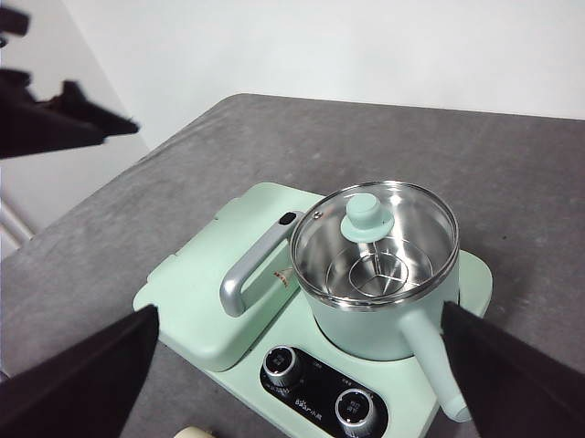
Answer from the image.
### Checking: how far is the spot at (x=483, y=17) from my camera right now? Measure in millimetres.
651 millimetres

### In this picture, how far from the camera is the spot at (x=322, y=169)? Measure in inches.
29.4 inches

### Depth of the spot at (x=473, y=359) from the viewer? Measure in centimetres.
10.2 centimetres

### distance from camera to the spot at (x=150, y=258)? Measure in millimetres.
680 millimetres

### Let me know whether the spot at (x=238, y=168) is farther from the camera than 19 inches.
Yes

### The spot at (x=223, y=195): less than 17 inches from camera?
No

